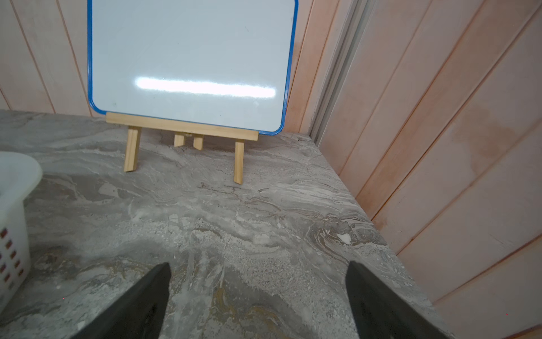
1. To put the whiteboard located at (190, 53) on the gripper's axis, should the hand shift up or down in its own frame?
Up
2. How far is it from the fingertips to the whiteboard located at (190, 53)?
Approx. 0.303 m
